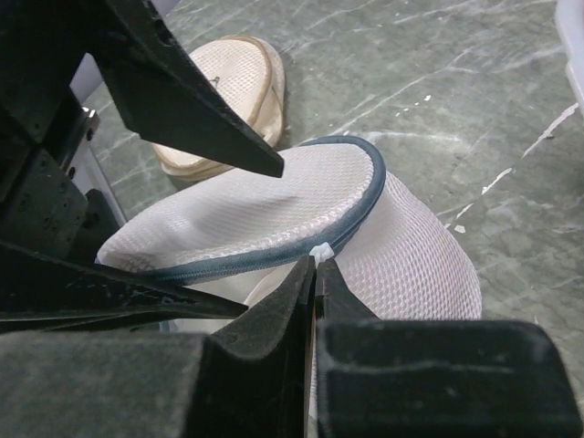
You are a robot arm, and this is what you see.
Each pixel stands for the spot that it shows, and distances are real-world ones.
The distance of the spot at 266,317 from the spot at 127,191 is about 46.1 centimeters.
The camera is separated from the spot at 37,224 by 15.0 centimeters.
The distance between the lens and the spot at 158,141 is 19.7 centimeters.
Measured from the camera, the spot at 543,299 is 26.3 centimeters away.
